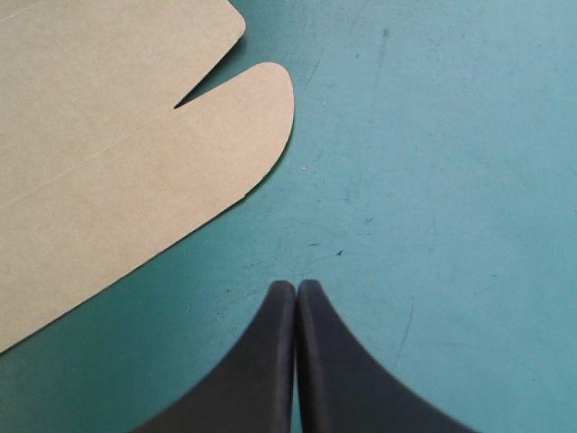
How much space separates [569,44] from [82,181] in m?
0.421

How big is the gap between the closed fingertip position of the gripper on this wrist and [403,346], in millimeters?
184

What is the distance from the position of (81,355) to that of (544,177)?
0.343m

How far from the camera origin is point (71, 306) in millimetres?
295

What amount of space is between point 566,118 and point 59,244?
15.49 inches

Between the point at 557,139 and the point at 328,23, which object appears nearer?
the point at 557,139

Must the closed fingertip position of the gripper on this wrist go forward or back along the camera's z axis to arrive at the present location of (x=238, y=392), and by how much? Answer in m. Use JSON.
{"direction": "back", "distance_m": 0.052}

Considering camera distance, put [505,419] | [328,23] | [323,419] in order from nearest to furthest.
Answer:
1. [323,419]
2. [505,419]
3. [328,23]

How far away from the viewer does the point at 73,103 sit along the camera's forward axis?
37.0 centimetres

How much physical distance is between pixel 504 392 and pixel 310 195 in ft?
0.571

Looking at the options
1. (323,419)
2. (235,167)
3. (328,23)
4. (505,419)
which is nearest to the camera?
(323,419)

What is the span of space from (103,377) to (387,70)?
1.029ft

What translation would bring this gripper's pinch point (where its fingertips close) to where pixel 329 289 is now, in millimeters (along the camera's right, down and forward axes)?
(27, 30, 176)

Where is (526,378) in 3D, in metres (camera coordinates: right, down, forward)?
(0.144, 0.110, 0.271)

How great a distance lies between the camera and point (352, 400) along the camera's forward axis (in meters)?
0.067

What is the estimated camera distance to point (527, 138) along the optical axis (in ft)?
1.142

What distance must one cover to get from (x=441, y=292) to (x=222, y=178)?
0.174 meters

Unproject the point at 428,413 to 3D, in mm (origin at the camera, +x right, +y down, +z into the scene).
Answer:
(20, 31, 64)

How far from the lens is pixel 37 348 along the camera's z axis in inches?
11.18

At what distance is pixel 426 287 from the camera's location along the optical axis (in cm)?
29.7

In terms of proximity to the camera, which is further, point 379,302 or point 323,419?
point 379,302

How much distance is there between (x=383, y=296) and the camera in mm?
295

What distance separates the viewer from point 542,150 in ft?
1.124

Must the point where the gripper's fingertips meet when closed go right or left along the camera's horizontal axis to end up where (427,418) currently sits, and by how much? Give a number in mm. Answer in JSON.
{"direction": "right", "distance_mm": 18}

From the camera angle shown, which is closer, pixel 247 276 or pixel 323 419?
pixel 323 419

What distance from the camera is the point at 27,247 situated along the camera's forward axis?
31.4 centimetres

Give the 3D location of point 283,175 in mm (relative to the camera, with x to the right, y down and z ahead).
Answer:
(-3, -15, 338)
